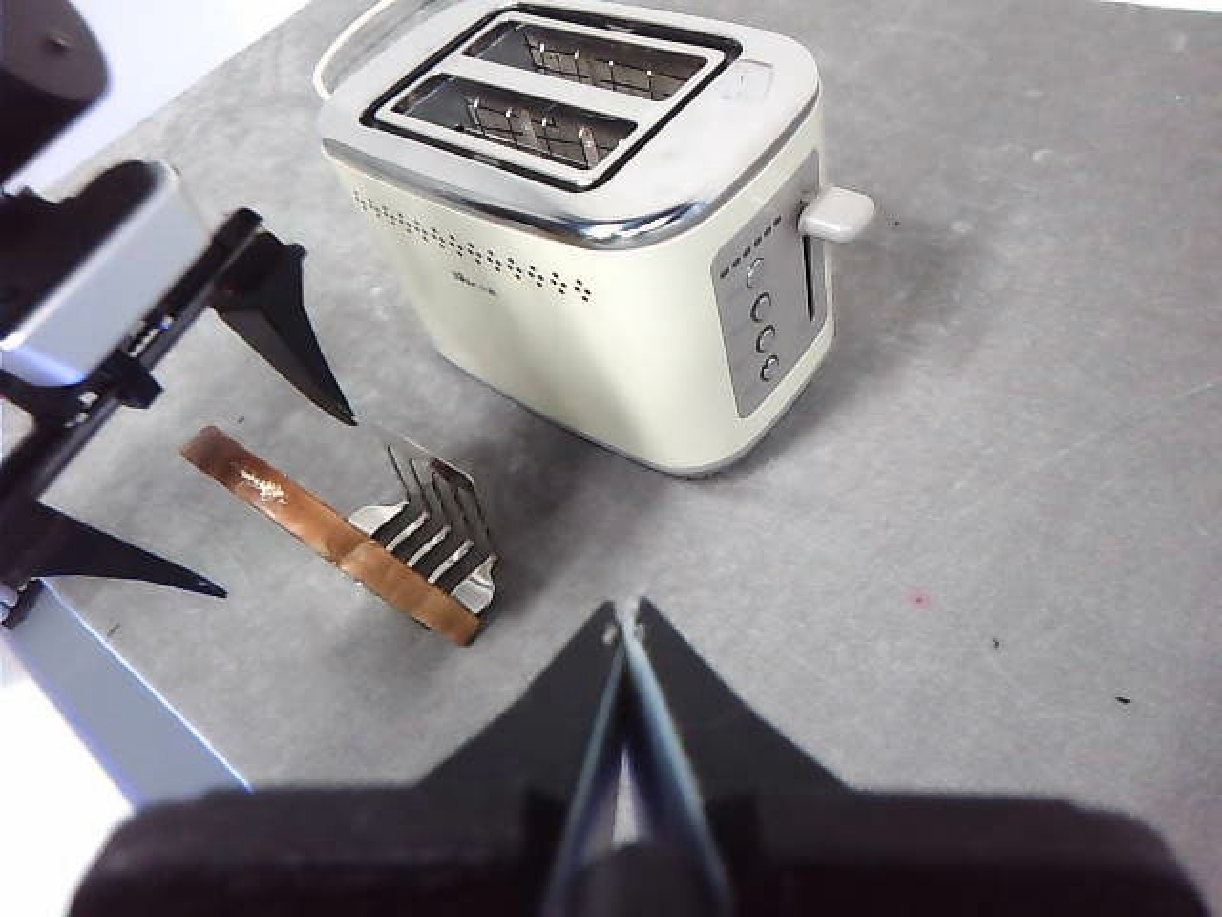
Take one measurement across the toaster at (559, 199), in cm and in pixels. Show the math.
Actual size ≈ 27.9 cm
Edge pixels: (320, 121), (833, 289)
Size in the image = √((833 - 320)² + (289 - 121)²) = 540 px
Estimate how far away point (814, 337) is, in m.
0.461
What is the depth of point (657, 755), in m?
0.095
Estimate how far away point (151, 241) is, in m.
0.258
